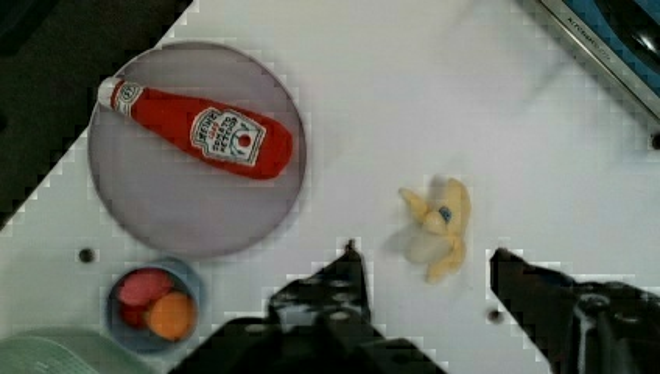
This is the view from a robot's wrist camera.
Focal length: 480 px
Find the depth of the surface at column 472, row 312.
570 mm.

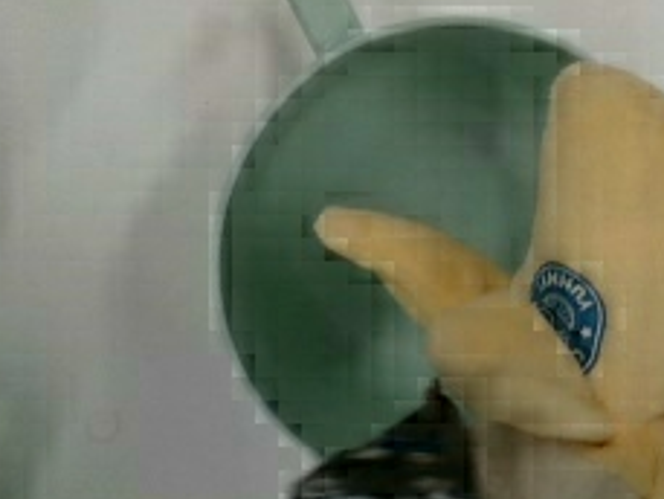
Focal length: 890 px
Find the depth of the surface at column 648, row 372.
149 mm.

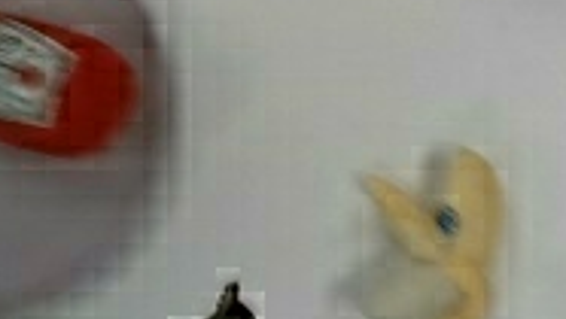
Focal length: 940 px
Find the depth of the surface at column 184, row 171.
534 mm.

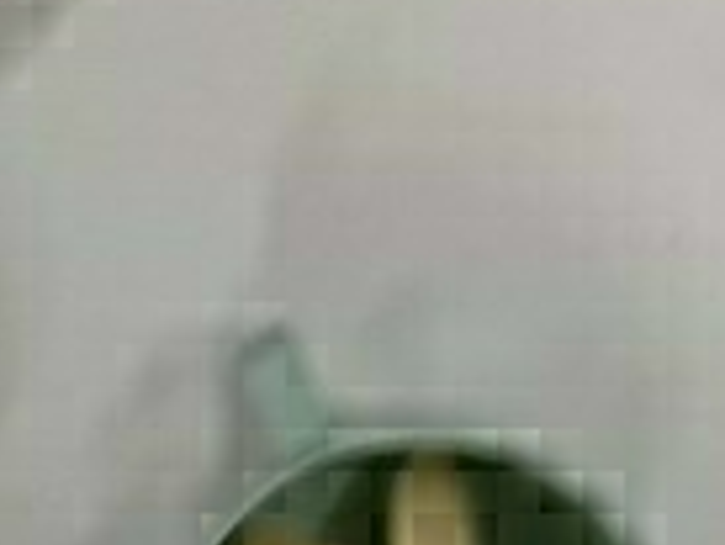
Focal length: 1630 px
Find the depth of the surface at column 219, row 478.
429 mm.

